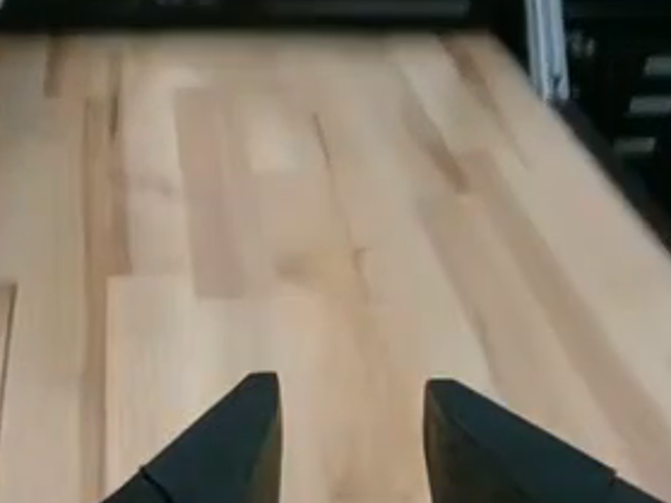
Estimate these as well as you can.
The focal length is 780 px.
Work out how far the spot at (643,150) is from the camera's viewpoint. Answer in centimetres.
The camera is 72.8 cm from the spot at (643,150).

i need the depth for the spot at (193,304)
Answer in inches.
Around 15.0 in.

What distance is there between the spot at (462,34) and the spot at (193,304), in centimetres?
Roughly 38.1 cm in a straight line.

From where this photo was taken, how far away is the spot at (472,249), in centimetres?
The spot at (472,249) sits about 44.3 cm away.

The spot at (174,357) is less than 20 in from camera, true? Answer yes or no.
Yes.

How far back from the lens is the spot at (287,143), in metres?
It's 0.501 m away.

